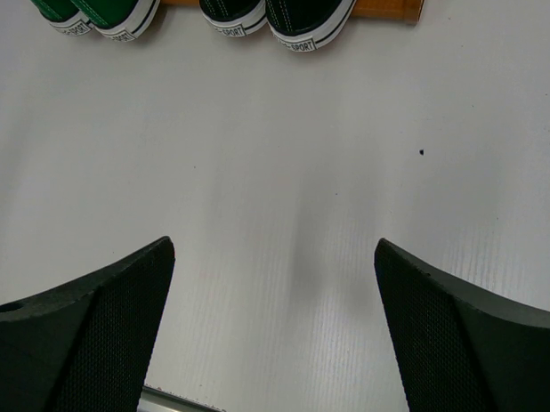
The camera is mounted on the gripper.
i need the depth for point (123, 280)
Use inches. ~4.0in
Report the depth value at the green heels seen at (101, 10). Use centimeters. ~32.4cm
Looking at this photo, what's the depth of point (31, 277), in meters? ~0.383m
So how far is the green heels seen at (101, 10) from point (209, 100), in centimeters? ~12.7cm
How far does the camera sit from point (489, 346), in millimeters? ~68mm
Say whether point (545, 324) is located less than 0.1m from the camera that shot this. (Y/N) Y
